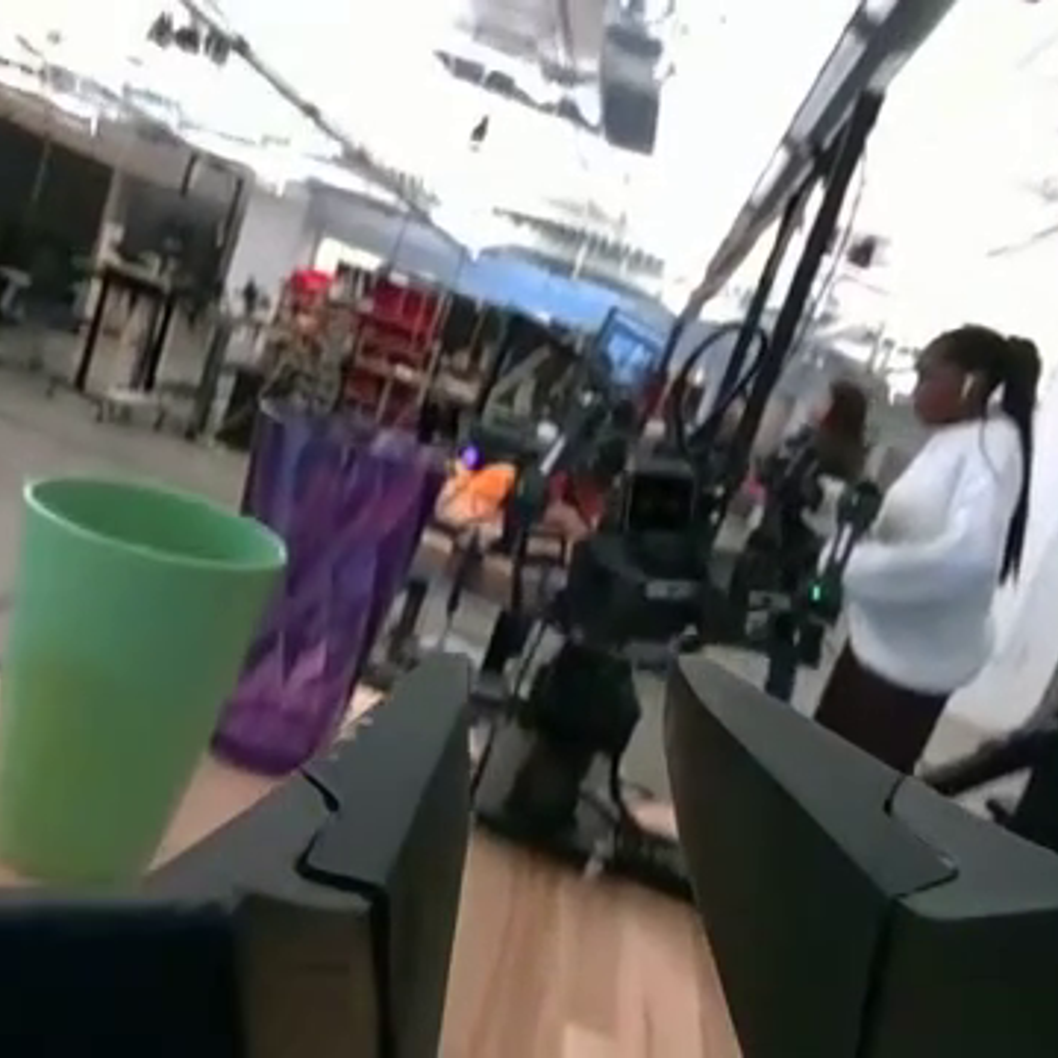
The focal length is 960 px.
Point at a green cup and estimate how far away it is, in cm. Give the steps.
Location: (148, 577)
Opposite edges: (1, 669), (225, 702)
Size in the image = √((225 - 1)² + (702 - 669)²) = 226 px
Real size ≈ 7.1 cm
Distance = focal length · real size / size in the image = 960 · 7.1 / 226 = 30.2 cm
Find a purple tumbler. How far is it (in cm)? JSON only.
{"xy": [345, 474], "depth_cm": 41.6}
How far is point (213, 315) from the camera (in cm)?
528.9
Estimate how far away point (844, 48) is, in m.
2.593
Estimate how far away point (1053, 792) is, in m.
0.715
